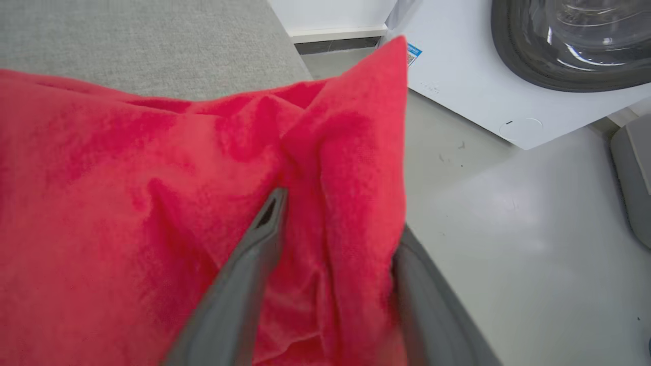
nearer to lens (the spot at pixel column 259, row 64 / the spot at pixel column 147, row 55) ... the spot at pixel column 147, row 55
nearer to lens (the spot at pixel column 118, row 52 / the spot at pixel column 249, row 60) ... the spot at pixel column 118, row 52
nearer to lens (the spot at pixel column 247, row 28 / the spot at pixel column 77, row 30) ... the spot at pixel column 77, row 30
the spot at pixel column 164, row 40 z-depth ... 0.158 metres
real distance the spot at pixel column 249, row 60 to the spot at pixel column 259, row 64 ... 0.007 metres
